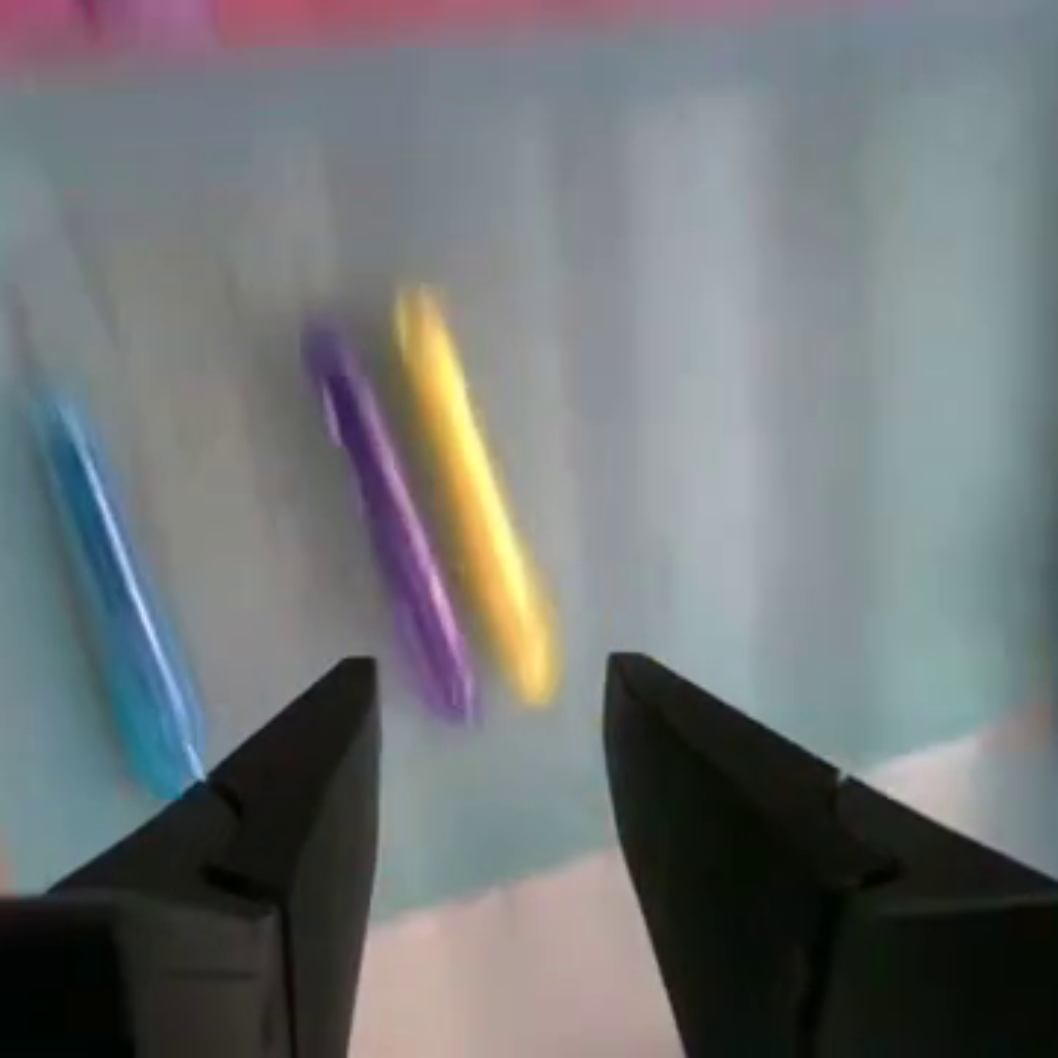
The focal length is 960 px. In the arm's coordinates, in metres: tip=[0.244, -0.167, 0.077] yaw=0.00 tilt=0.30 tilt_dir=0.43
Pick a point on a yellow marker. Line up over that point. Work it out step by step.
Yellow marker: pixel (506, 589)
Where the gripper would land: (345, 521)
Gap right in the image ≈ 0.032 m
Gap up in the image ≈ -0.015 m
Image right, in the arm's axes = (cos(yaw), sin(yaw)) = (cos(0.00), sin(0.00)) = (1.000, 0.000)
Image up, in the arm's axes = (-sin(yaw), cos(yaw)) = (0.000, 1.000)
Move = gap right × image right + gap up × image up = 0.032 × (1.000, 0.000) + (-0.015) × (0.000, 1.000) = (0.032, -0.015) m
New position = tip + move = (0.244, -0.167) + (0.032, -0.015) = (0.276, -0.182) m
Length of the move = √(0.032² + (-0.015)²) = 0.035 m
Lined up already (within 0.02 m)? 0.035 ≥ 0.02, so no
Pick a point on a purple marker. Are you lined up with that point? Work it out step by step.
Purple marker: pixel (357, 424)
Where the gripper would land: (345, 521)
Gap right in the image ≈ 0.002 m
Gap up in the image ≈ 0.020 m
Image right, in the arm's axes = (cos(yaw), sin(yaw)) = (cos(0.00), sin(0.00)) = (1.000, 0.000)
Image up, in the arm's axes = (-sin(yaw), cos(yaw)) = (0.000, 1.000)
Move = gap right × image right + gap up × image up = 0.002 × (1.000, 0.000) + 0.020 × (0.000, 1.000) = (0.002, 0.020) m
New position = tip + move = (0.244, -0.167) + (0.002, 0.020) = (0.246, -0.147) m
Length of the move = √(0.002² + 0.020²) = 0.02010 m
Lined up (within 0.02 m)? 0.02010 ≥ 0.02, so no
